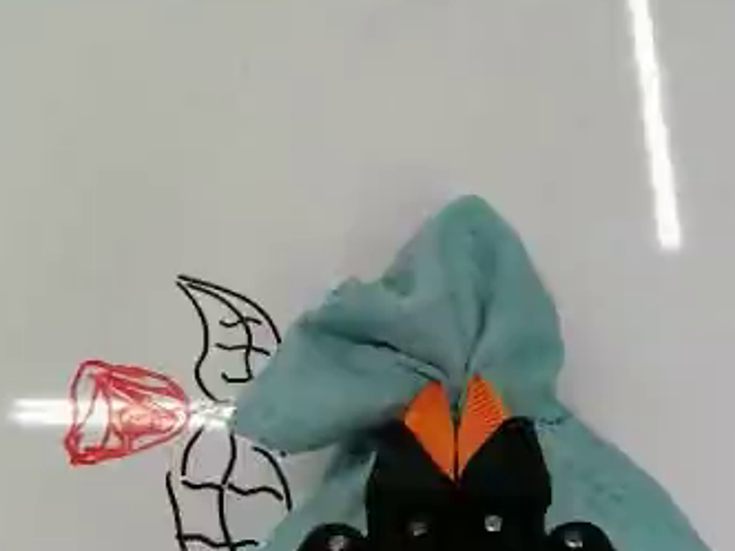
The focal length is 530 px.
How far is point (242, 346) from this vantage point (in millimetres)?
264

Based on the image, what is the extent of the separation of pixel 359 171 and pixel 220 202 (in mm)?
76

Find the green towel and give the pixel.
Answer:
[463,282]

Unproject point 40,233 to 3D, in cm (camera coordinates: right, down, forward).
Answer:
(-16.5, -2.0, 30.3)

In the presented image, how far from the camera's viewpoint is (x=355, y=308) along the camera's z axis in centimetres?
19.6

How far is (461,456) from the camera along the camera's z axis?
142 mm

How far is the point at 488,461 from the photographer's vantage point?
0.453 ft

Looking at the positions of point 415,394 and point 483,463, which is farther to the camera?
point 415,394

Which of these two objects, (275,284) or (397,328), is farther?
(275,284)

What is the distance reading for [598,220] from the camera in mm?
274

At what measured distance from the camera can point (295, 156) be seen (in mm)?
310

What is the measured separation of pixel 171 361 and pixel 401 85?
20.1cm

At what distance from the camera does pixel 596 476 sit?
0.595ft

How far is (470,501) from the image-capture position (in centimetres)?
12.7

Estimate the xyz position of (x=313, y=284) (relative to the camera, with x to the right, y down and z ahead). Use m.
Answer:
(-0.026, 0.005, 0.275)

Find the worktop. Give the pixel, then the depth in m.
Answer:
[76,184], 0.315 m

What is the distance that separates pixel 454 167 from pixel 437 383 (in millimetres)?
152

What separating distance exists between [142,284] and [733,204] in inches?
12.46

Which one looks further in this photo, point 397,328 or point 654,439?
point 654,439
